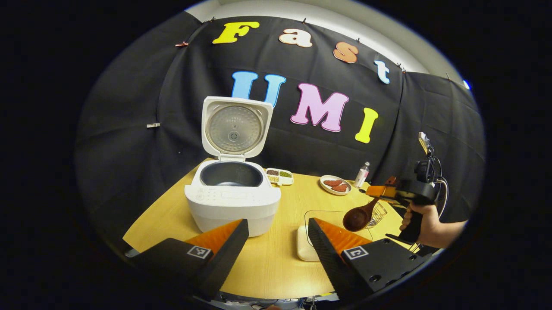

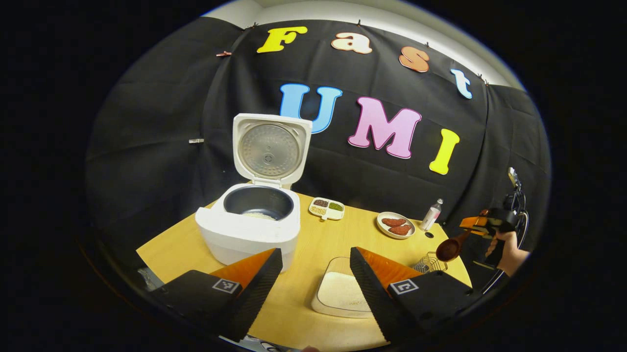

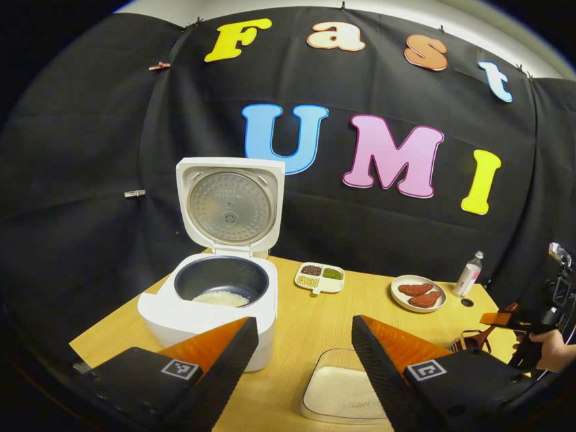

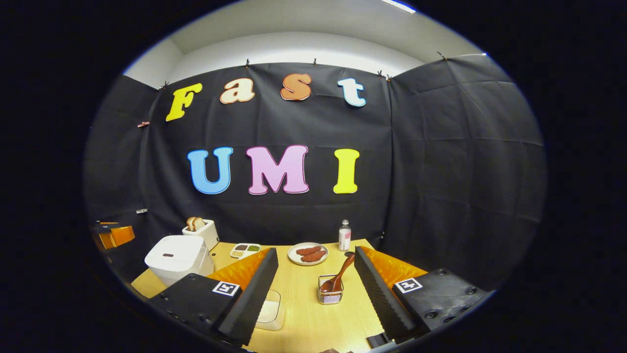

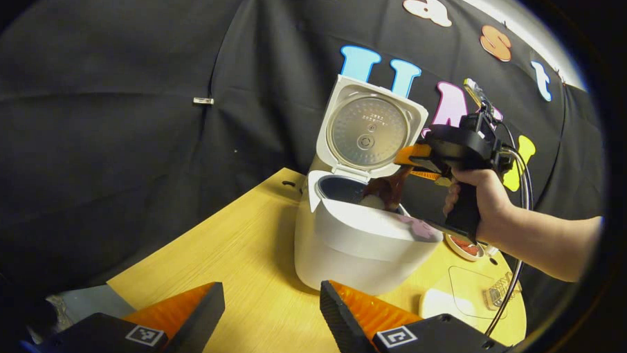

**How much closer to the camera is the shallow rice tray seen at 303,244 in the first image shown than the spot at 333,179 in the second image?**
54.6 cm

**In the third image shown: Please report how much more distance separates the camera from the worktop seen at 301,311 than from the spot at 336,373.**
around 22.6 cm

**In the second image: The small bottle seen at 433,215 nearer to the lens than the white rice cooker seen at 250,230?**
no

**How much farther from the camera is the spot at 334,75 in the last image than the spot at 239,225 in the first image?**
69.7 cm

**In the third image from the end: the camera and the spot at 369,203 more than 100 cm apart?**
no

